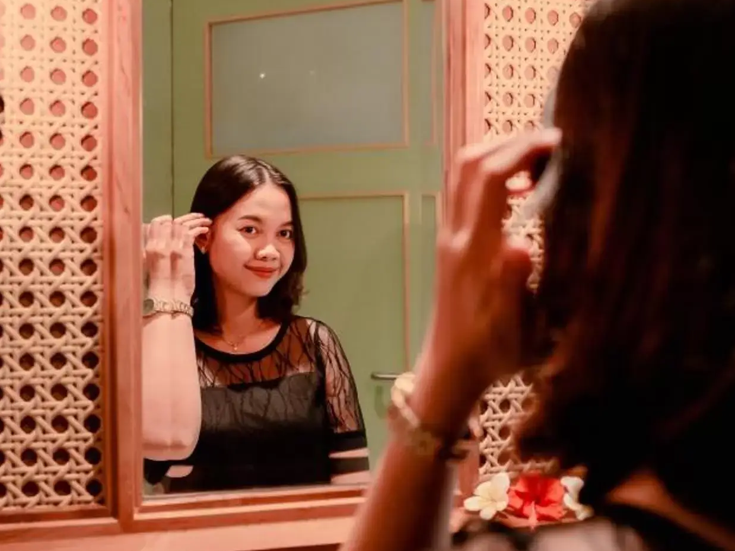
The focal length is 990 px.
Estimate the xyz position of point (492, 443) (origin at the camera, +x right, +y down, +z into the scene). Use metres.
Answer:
(0.14, 0.19, 1.10)

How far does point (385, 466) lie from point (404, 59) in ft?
1.96

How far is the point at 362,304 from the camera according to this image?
42.3 inches

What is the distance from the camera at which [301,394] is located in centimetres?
105

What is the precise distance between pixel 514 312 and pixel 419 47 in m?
0.56

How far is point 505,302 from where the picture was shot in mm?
580

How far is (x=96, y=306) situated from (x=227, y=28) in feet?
1.03

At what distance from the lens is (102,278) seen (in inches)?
37.1

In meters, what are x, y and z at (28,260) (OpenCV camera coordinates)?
(-0.32, -0.01, 0.92)

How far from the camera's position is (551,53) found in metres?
1.11

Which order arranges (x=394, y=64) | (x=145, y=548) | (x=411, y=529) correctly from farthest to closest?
1. (x=394, y=64)
2. (x=145, y=548)
3. (x=411, y=529)

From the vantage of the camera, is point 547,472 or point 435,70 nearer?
point 547,472

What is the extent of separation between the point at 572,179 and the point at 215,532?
0.57 meters

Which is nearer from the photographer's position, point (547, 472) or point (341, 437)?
point (547, 472)

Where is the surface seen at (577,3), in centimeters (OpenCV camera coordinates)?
(23, -30, 112)

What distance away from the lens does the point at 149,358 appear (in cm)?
97

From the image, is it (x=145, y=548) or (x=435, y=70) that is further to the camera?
(x=435, y=70)

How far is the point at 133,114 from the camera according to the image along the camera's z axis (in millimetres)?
942

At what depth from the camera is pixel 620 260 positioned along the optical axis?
0.51m

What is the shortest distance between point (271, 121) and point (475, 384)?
1.72 feet

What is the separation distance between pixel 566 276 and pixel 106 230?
0.53m

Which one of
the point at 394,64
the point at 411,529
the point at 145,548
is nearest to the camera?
the point at 411,529

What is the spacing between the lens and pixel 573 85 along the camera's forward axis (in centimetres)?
55
